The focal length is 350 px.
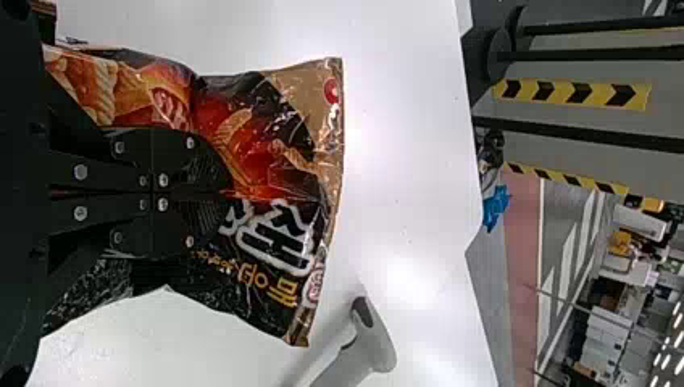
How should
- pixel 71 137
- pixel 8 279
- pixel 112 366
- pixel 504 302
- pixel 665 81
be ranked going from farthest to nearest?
1. pixel 504 302
2. pixel 665 81
3. pixel 112 366
4. pixel 71 137
5. pixel 8 279

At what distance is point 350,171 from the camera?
410mm

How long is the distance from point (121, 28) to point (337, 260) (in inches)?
12.43

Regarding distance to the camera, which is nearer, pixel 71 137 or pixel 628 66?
pixel 71 137

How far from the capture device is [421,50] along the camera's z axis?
0.442 meters

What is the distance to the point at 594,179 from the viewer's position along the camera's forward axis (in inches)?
87.52

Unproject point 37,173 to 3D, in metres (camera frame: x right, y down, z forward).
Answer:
(-0.089, -0.005, 0.101)

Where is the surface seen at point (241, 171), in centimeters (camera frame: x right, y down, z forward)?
(-5.1, -1.0, 17.5)

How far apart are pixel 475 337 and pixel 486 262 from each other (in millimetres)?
2229

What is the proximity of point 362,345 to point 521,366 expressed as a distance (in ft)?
21.141

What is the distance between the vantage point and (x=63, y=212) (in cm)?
10.8

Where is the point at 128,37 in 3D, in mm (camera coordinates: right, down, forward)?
(-141, -101, 228)

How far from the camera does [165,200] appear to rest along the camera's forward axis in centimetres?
14.6

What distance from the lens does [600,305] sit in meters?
8.637

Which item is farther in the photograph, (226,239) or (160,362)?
(160,362)

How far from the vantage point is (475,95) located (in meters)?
2.163

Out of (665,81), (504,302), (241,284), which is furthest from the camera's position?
(504,302)

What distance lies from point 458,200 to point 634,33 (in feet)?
8.274

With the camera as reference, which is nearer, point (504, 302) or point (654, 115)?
point (654, 115)

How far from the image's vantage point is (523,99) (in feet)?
7.102

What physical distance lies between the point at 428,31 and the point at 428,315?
58.9 centimetres

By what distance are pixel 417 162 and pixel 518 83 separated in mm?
2071

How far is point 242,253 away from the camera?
6.92 inches
